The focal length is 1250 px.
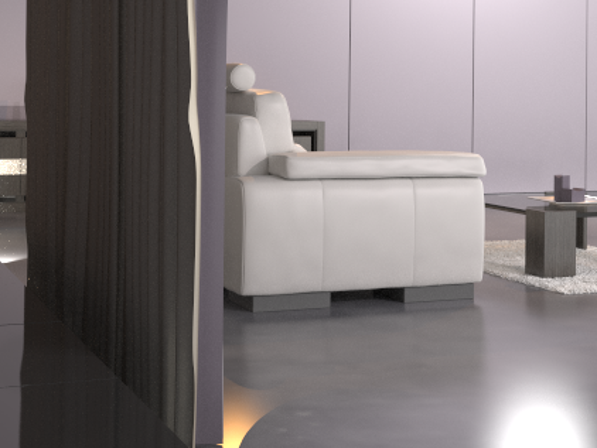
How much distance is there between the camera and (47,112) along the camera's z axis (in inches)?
140

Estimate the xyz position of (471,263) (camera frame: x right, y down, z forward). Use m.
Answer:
(0.63, 0.14, 4.58)

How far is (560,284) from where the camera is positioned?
4927mm

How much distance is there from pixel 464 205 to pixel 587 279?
0.78 m

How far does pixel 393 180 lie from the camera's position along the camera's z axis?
176 inches

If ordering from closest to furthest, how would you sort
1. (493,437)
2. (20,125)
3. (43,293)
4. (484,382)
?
(493,437), (484,382), (43,293), (20,125)

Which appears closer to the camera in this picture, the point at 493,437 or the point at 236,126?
the point at 493,437

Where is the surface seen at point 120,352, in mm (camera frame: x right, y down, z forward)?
(-385, 277, 2827)

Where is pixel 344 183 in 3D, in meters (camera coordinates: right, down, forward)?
(0.16, -0.14, 4.39)

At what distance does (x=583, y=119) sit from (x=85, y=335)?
717 cm

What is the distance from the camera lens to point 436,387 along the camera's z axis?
3259 mm

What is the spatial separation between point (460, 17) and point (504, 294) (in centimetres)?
478

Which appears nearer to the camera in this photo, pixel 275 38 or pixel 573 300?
pixel 573 300

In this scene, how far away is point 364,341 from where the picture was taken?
386cm

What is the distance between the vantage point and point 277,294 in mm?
4356

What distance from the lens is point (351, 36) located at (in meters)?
8.86

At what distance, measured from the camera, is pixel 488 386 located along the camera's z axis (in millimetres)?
3271

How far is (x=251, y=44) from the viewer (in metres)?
8.61

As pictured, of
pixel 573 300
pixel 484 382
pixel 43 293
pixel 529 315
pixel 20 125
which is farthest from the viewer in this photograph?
pixel 20 125

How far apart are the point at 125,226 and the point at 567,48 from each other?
288 inches

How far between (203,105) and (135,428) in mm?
1012

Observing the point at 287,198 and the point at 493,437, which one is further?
the point at 287,198

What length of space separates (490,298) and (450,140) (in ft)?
15.4
